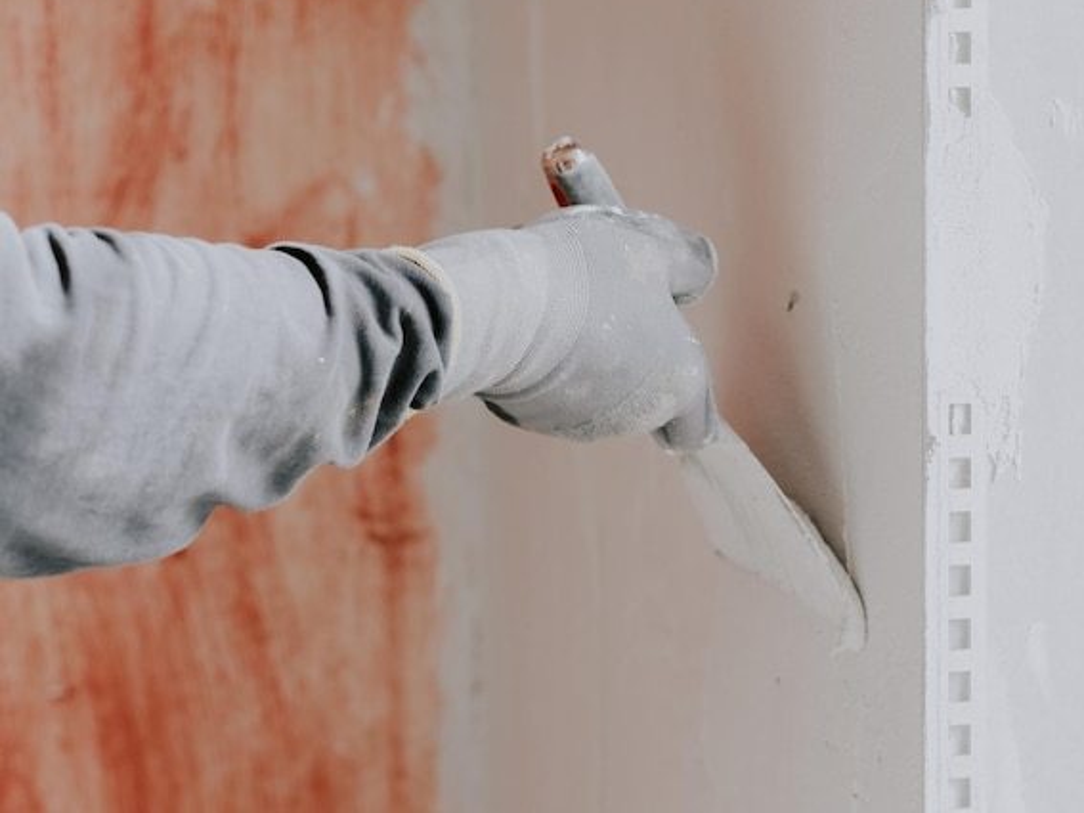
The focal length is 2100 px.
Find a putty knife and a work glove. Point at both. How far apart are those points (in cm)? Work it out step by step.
Putty knife: pixel (733, 467), depth ~ 79.0 cm
Work glove: pixel (580, 326), depth ~ 72.8 cm
Offset in the image plane ~ 7.7 cm
Depth offset = 79.0 - 72.8 = 6.2 cm
Total distance = sqrt(offset in the image plane**2 + depth offset**2) = sqrt(7.7**2 + 6.2**2) = 9.9 cm
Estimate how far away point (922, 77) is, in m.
0.69
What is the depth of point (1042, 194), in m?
0.71
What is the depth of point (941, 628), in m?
0.70
